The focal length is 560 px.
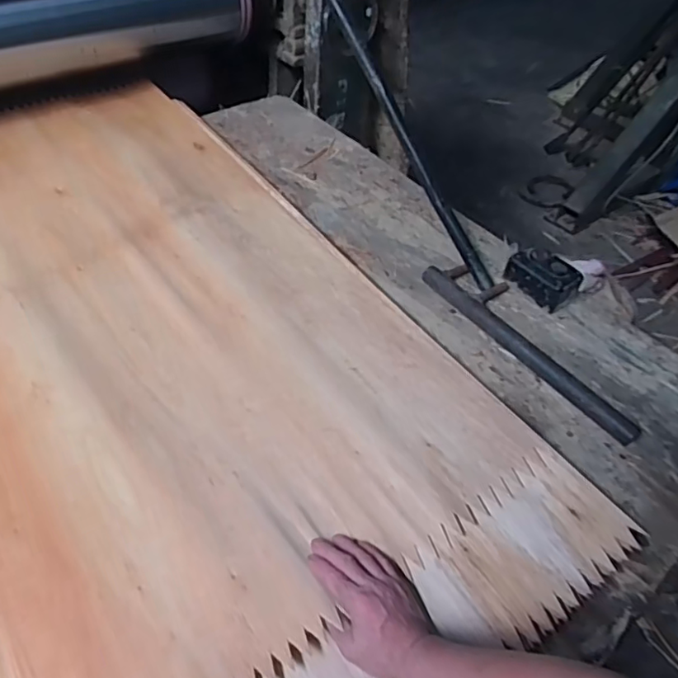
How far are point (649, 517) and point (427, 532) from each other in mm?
298

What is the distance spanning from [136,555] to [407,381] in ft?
1.340

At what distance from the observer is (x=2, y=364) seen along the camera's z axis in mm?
752

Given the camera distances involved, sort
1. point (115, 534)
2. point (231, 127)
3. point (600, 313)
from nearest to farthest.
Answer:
point (115, 534)
point (600, 313)
point (231, 127)

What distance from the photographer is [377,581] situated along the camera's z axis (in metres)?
0.608

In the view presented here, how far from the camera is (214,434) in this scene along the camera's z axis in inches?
29.01

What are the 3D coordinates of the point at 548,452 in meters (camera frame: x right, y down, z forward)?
(0.259, 0.140, 0.732)

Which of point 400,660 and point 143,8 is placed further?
point 143,8

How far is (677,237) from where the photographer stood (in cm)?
217.7

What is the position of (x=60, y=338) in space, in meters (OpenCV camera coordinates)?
(-0.406, -0.001, 0.797)

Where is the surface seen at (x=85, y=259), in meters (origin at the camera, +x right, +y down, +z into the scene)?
(-0.427, -0.134, 0.916)

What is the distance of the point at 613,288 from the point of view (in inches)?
59.34

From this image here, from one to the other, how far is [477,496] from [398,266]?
0.469 m

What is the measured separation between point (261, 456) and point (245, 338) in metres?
0.199

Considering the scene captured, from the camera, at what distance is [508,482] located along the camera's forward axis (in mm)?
715

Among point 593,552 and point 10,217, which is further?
point 10,217

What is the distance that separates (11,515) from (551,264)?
0.875 metres

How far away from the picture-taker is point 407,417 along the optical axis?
77.1cm

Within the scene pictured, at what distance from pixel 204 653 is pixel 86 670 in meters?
0.112

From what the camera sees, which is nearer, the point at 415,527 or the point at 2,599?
the point at 2,599

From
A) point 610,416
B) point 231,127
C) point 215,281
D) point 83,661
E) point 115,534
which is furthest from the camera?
point 231,127

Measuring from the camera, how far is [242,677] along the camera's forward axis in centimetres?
55.7

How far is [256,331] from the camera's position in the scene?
2.823 feet
